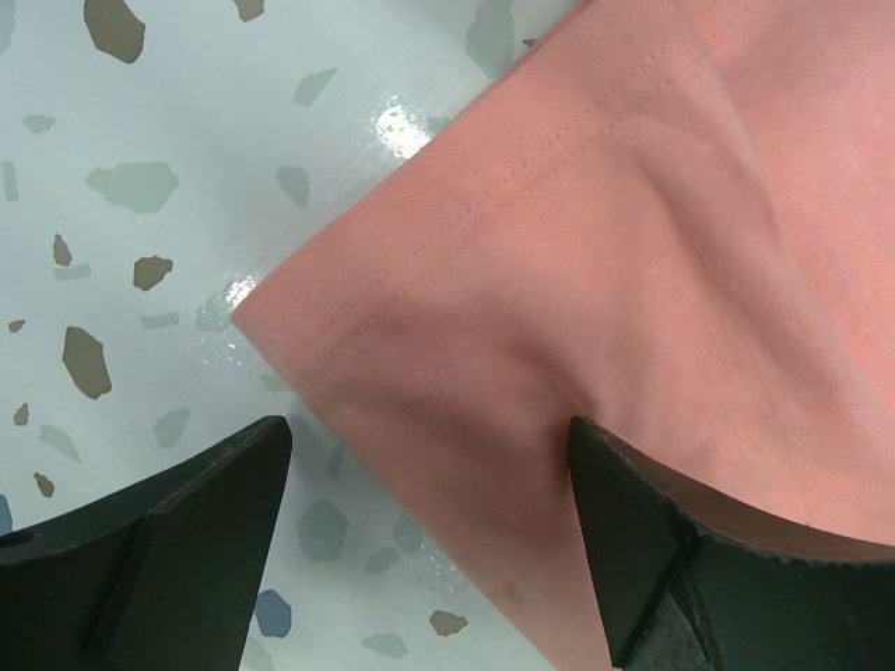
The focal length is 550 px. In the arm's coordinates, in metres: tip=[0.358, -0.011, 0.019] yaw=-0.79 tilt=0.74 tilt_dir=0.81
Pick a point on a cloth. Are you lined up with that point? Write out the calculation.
Cloth: at (641, 243)
Where the gripper would land, going straight down: (427, 424)
Error right in the picture ≈ 0.058 m
Error up in the picture ≈ 0.051 m
Picture right, in the arm's axes = (cos(yaw), sin(yaw)) = (cos(-0.79), sin(-0.79)) = (0.704, -0.710)
Picture up, in the arm's axes = (-sin(yaw), cos(yaw)) = (0.710, 0.704)
Move = error right * picture right + error up * picture up = 0.058 * (0.704, -0.710) + 0.051 * (0.710, 0.704) = (0.077, -0.005) m
New position = tip + move = (0.358, -0.011) + (0.077, -0.005) = (0.435, -0.016) m
Distance to move = sqrt(0.077^2 + (-0.005)^2) = 0.077 m
Lined up (within 0.02 m)? 0.077 >= 0.02, so no
